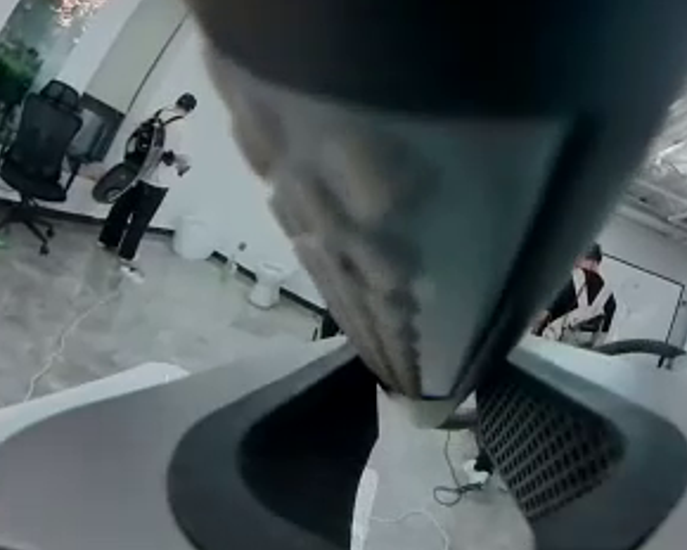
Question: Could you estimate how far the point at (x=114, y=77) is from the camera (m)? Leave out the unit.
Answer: 2.98

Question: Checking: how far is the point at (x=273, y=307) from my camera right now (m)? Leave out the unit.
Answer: 4.17

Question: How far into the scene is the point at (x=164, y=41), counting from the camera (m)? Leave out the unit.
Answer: 3.16

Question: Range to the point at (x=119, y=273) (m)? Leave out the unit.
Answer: 3.01

